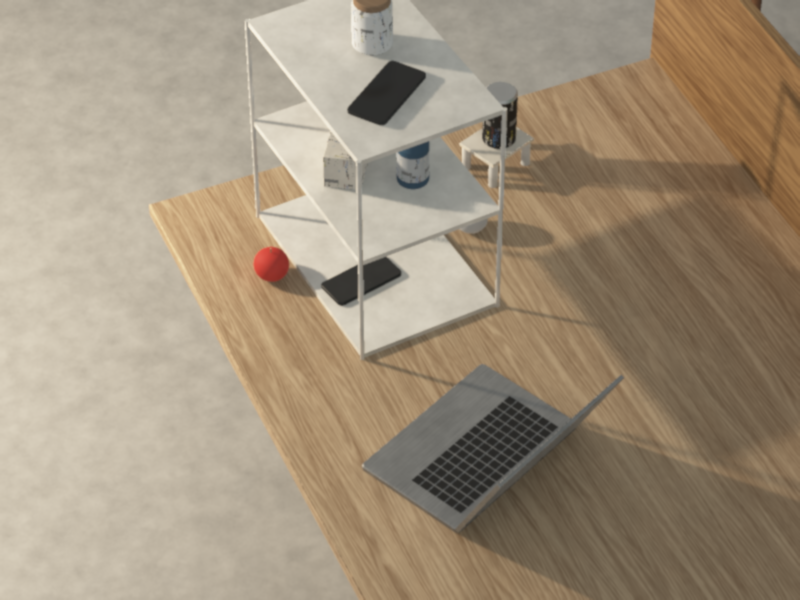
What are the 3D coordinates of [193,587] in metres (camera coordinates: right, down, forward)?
(-0.438, 0.610, 5.151)

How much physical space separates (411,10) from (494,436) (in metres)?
0.78

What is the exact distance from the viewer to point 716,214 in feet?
15.31

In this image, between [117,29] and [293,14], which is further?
[117,29]

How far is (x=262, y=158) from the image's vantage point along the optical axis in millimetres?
6117

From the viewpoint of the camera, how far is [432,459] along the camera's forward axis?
4.21 m

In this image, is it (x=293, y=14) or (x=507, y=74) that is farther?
(x=507, y=74)

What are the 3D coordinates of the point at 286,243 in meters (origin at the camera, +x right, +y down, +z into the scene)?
(-0.215, -0.107, 4.595)

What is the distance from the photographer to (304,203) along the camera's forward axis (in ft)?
15.34

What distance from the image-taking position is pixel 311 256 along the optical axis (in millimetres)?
4570

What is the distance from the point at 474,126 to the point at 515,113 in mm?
207

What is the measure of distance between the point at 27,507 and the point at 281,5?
1833 millimetres

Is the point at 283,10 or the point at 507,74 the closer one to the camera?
the point at 283,10

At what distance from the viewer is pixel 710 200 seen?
184.82 inches

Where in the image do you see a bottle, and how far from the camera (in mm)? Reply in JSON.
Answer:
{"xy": [413, 166], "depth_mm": 4317}

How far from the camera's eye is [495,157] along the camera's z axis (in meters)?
4.69

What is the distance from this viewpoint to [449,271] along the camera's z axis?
4541 mm

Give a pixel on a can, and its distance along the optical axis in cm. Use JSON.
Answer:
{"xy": [494, 125], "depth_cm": 465.7}

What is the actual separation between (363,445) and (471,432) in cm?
19.1
